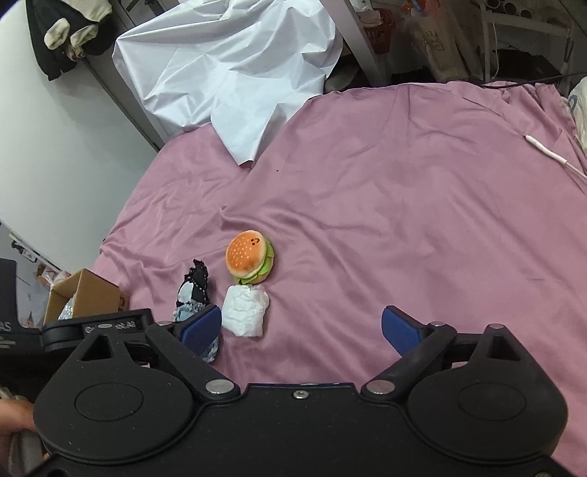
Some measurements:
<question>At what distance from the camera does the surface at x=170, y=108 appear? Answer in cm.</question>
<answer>Roughly 55.2 centimeters.</answer>
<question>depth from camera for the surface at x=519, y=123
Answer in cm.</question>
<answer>24.1 centimeters from the camera.</answer>
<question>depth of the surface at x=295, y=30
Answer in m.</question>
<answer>The depth is 0.438 meters.</answer>
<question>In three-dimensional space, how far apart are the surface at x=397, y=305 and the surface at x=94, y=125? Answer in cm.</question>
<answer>Roughly 161.9 centimeters.</answer>
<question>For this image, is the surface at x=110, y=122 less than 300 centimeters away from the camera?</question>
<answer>Yes</answer>
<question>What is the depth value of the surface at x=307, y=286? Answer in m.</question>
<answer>That's 0.241 meters.</answer>
